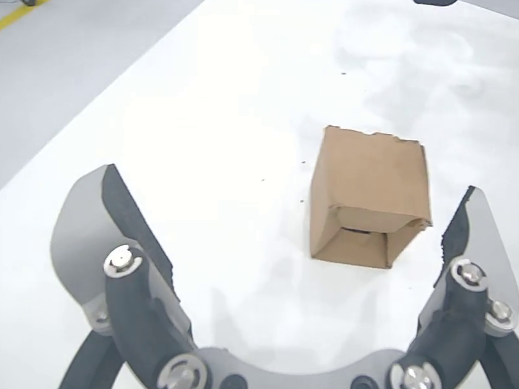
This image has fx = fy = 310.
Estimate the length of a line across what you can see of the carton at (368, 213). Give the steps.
Real size ≈ 11.6 cm
Endpoints: (361, 266), (381, 133)
Apparent size = sqrt((381 - 361)^2 + (266 - 133)^2) = 134 px
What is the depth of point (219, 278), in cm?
24.9
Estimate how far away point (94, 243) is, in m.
0.08
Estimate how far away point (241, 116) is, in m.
0.36
